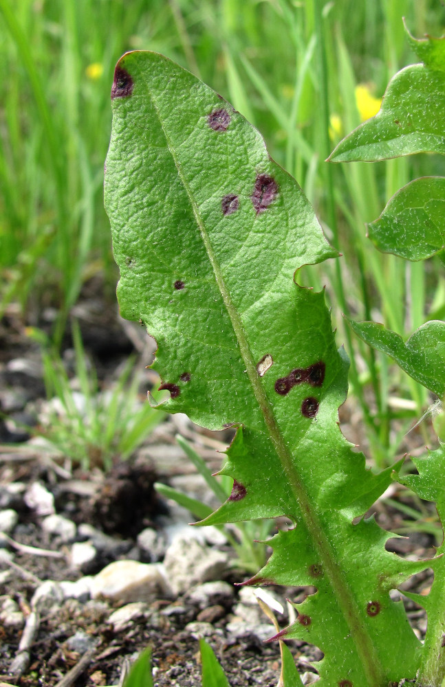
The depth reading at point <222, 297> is 9.0 inches.
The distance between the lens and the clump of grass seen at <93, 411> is 13.4 inches.
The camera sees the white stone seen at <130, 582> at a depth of 10.7 inches.
